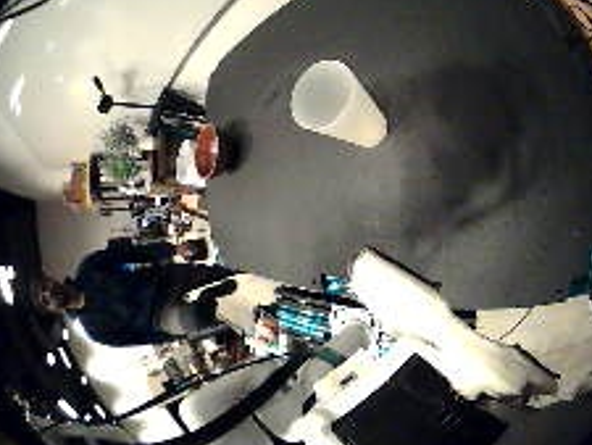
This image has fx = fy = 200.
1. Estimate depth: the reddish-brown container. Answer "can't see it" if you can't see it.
Maybe 68.6 cm.
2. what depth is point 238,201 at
66.4 cm from the camera.
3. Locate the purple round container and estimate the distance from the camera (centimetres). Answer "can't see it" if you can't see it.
can't see it
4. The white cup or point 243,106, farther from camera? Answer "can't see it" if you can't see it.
Farther: point 243,106
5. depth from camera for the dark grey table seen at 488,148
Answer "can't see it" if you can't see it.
Its depth is about 21.5 cm.
